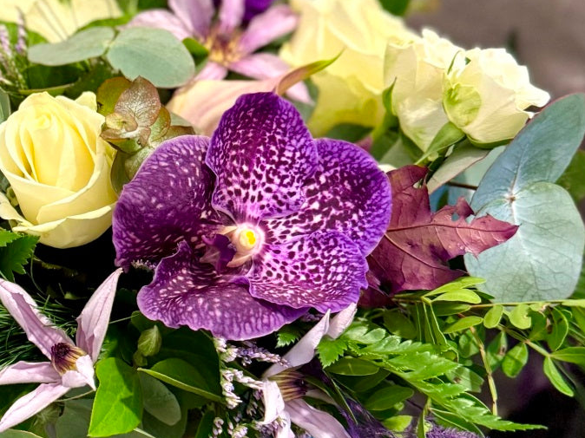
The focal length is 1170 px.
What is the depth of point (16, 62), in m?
0.423
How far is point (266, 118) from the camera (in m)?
0.362
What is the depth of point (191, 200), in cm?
36.4
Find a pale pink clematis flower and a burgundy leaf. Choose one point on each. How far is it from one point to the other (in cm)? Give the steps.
Pale pink clematis flower: pixel (53, 349), depth ≈ 37.2 cm
Burgundy leaf: pixel (428, 236), depth ≈ 37.5 cm
Offset across the image ≈ 12.5 cm
Depth offset = 37.5 − 37.2 = 0.3 cm
Straight-line distance = √(offset across the image² + depth offset²) = √(12.5² + 0.3²) = 12.5 cm
